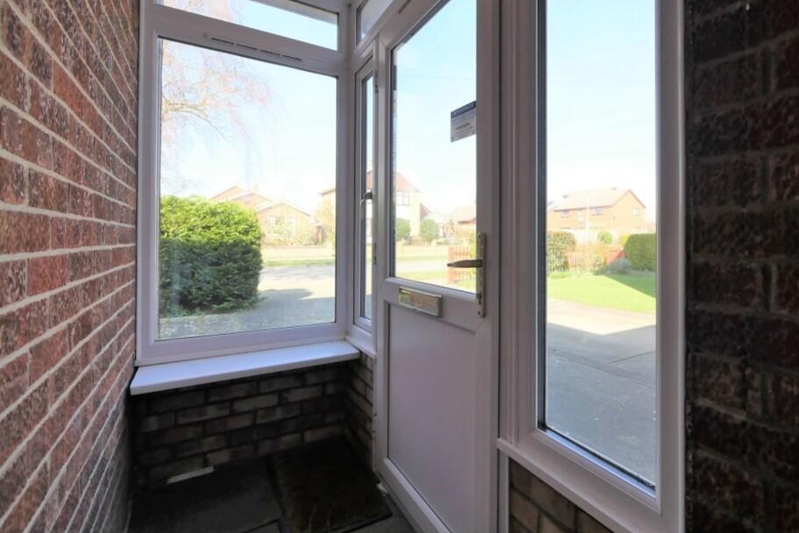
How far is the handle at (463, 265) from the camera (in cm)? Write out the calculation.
Edge pixels: (479, 232), (479, 316)
True size: about 24.3 cm
Size in the image = 316 - 232 = 84 px
Focal length: about 360 px
Depth = focal length * true size / size in the image = 360 * 24.3 / 84 = 104.1 cm
